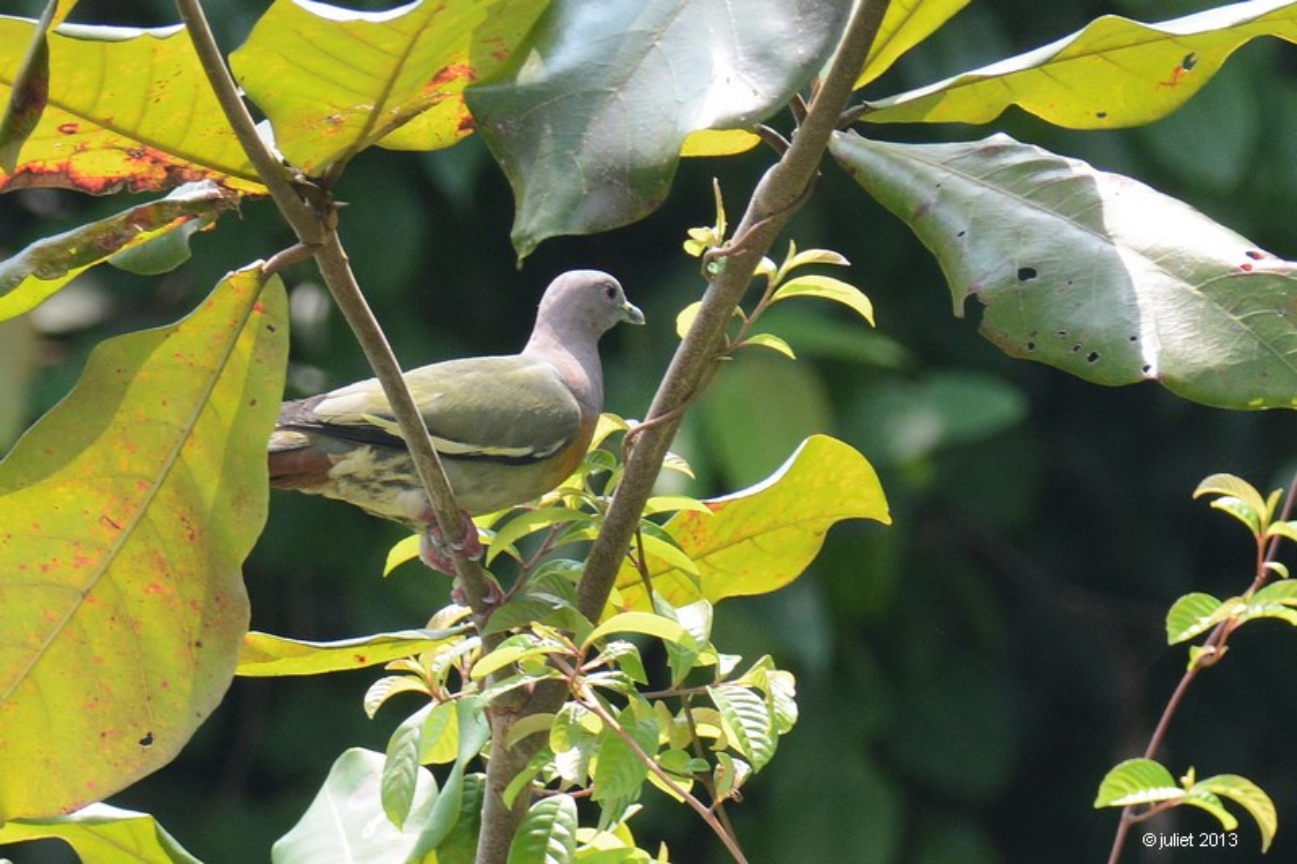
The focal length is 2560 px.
Depth reading at the thin twig located at (650, 761)? Reply in plain English. Maybe 1.40 m.
what length is the thin twig located at (650, 761)
Reply in plain English. About 0.16 m, I think.
What's the range from the camera to the large leaf located at (762, 529)? Reply in plain English. It's about 1.68 m away.
